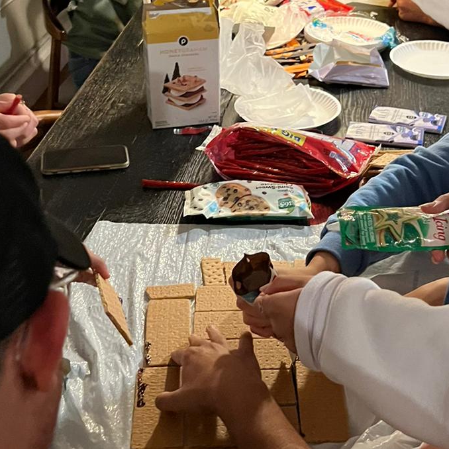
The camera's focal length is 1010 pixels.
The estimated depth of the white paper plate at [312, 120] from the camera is 5.7 feet.
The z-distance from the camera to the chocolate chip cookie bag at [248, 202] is 4.9 feet.
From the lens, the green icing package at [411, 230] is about 4.3 feet away.
